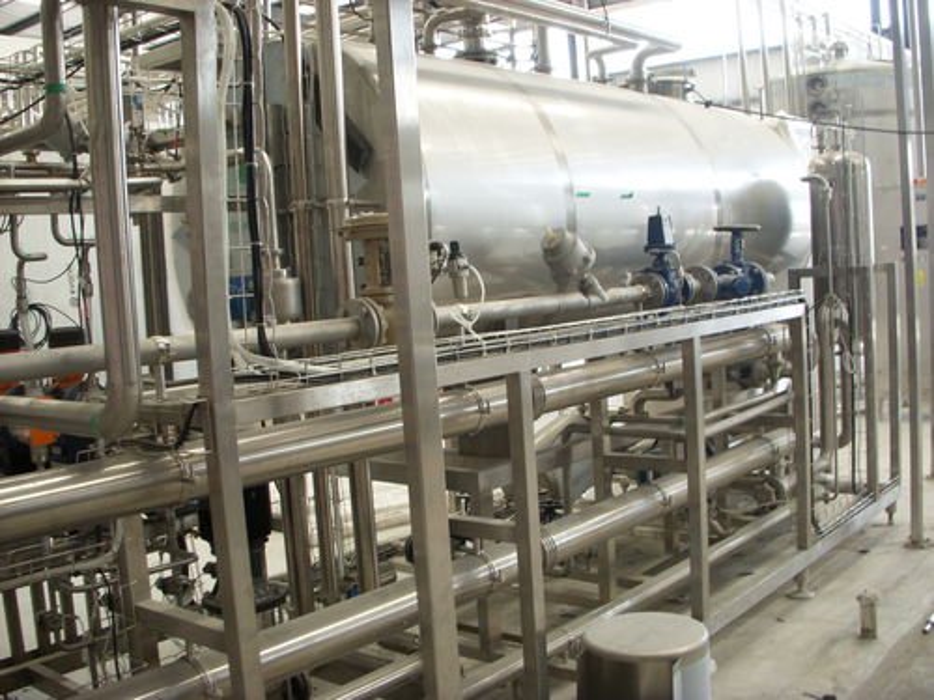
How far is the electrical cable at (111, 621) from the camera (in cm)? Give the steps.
Endpoints: (108, 568), (113, 677)
Physical size ≈ 26.6 cm
Apparent size = √((113 - 108)² + (677 - 568)²) = 109 px
Focal length ≈ 1020 px
Distance from the camera = focal length × physical size / apparent size = 1020 × 26.6 / 109 = 248.9 cm
